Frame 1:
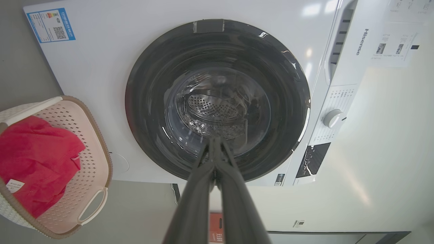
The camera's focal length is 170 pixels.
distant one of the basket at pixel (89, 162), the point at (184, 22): the basket at pixel (89, 162)
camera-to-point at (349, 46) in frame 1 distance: 0.356 m
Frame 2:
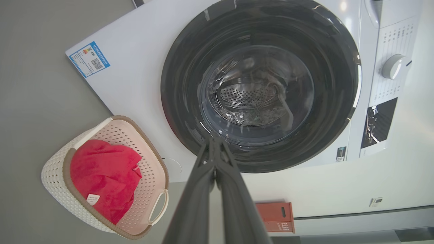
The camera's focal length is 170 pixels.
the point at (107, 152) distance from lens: 0.430 m
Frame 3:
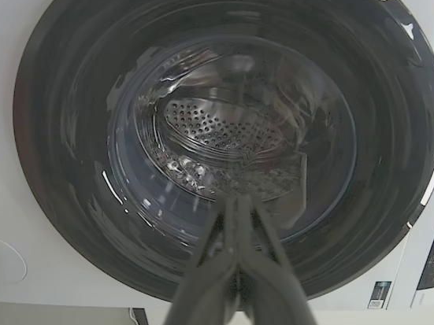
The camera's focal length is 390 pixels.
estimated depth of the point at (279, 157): 0.498 m
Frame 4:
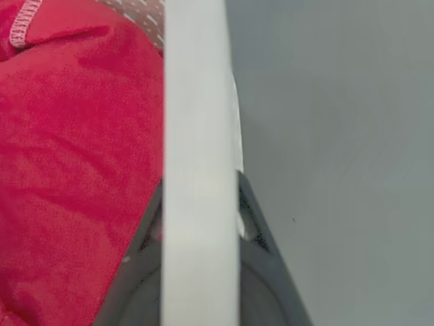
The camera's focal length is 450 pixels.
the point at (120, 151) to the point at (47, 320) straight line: 0.066 m
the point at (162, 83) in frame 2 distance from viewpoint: 0.415 m
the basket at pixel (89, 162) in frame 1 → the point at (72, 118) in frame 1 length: 0.149 m
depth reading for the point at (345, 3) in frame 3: 0.340 m
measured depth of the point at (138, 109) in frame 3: 0.457 m
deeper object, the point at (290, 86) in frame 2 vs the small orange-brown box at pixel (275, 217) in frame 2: the small orange-brown box at pixel (275, 217) in frame 2
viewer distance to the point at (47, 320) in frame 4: 0.166 m
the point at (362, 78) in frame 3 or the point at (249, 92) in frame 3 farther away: the point at (249, 92) in frame 3
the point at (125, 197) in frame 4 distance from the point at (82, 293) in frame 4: 0.037 m
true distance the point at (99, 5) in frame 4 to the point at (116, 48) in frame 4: 0.021 m
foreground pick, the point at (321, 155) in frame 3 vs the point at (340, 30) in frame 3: the point at (340, 30) in frame 3
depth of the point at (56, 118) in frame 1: 0.388 m
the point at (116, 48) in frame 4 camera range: 0.162 m
